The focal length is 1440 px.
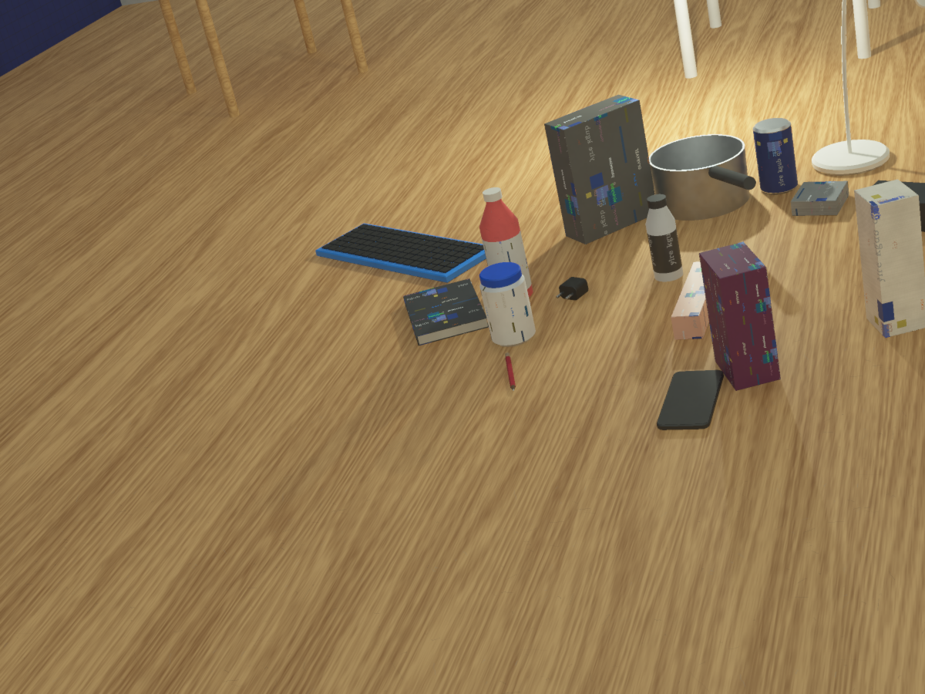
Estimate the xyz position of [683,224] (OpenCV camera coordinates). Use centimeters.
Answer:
(38.7, -21.5, 252.5)

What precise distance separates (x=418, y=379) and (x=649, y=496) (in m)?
0.534

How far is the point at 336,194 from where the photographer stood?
3053mm

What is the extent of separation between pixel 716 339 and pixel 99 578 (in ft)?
2.945

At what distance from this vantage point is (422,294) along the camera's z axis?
2.451 m

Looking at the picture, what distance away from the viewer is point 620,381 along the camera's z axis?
6.792ft

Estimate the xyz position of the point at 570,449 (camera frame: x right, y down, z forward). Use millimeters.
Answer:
(144, 138, 1931)

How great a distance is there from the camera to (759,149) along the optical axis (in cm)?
252.7

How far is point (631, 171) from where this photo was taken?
8.321 ft

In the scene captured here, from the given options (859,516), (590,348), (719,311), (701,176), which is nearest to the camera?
(859,516)

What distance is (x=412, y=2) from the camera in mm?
4521

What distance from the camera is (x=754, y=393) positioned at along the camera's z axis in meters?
1.960

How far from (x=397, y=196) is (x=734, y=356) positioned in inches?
46.23

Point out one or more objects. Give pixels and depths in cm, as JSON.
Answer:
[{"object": "box", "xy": [691, 308], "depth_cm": 214.1}, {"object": "charger", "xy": [573, 288], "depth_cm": 233.0}]

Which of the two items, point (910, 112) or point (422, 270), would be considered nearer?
point (422, 270)

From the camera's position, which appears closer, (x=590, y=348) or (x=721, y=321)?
(x=721, y=321)

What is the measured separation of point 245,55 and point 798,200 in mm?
2361

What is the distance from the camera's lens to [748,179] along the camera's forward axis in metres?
2.321
